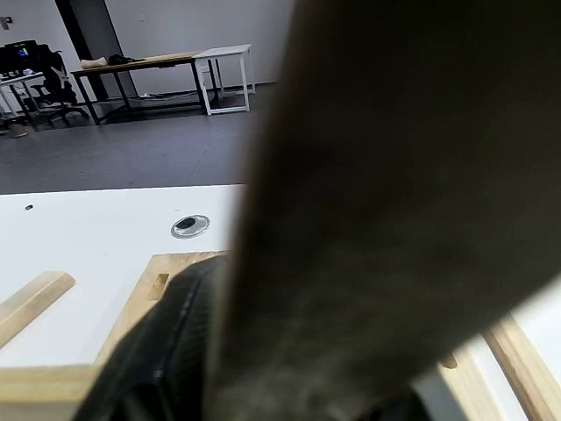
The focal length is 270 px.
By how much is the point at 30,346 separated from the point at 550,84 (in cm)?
39.8

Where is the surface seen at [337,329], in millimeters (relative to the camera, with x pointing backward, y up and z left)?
(-55, -21, -12)

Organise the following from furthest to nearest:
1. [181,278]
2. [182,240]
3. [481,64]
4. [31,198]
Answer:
[31,198] → [182,240] → [181,278] → [481,64]

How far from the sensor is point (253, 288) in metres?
0.05

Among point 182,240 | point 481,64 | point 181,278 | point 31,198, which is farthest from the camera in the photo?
point 31,198

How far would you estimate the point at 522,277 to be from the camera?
1.90 inches

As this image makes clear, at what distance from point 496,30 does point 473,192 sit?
0.073 feet

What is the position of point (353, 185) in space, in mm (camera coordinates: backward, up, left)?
(-44, 7, -12)

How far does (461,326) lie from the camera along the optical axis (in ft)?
0.18

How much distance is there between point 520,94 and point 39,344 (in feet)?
1.27

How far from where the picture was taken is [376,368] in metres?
0.06

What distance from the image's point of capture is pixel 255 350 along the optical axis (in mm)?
60

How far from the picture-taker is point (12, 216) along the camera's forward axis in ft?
1.52

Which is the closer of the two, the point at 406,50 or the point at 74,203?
the point at 406,50

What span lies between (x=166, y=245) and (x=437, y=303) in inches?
14.27

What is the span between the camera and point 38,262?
364 millimetres

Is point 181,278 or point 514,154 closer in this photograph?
point 514,154

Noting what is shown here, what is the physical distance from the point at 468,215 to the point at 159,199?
0.48 meters

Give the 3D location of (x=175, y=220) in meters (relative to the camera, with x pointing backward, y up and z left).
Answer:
(-0.405, 0.013, 0.157)

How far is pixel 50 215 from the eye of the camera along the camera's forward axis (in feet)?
1.49

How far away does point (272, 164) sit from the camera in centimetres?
4.4

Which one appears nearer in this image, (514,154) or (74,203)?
(514,154)

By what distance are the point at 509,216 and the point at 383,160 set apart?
2.2cm
